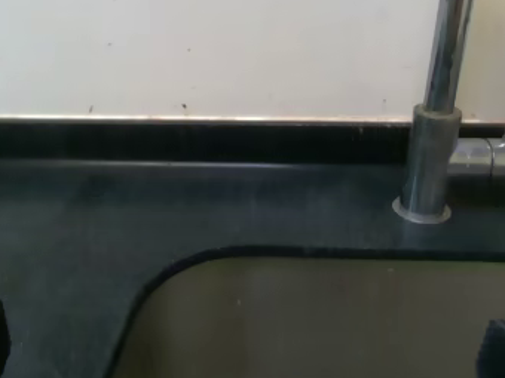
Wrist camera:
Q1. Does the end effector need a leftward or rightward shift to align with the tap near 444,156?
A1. right

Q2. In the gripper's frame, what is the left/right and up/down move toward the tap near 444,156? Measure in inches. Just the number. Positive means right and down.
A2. [6.0, 3.9]

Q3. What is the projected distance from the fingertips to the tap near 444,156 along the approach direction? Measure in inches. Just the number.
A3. 10.7

